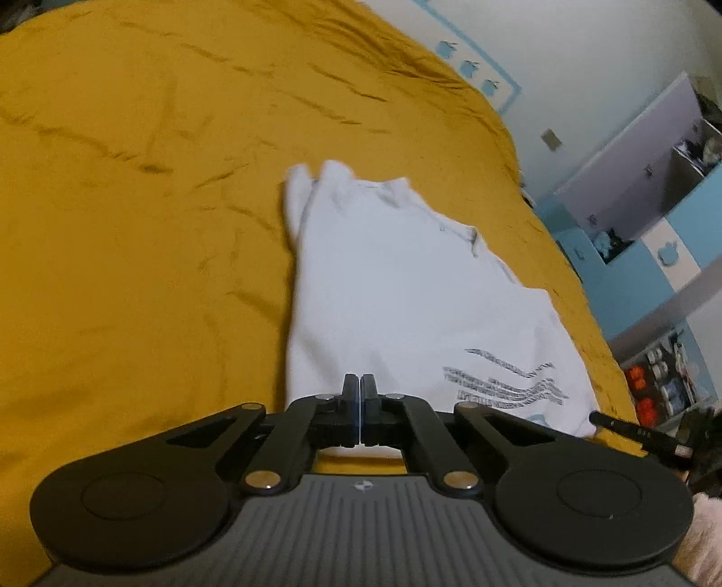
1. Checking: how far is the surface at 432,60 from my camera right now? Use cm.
122.6
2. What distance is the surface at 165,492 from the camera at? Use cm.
5.0
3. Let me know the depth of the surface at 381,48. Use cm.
108.2
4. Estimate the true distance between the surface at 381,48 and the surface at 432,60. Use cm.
29.2
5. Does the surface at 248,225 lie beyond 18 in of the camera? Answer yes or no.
no
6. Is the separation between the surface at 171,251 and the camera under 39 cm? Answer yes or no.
yes
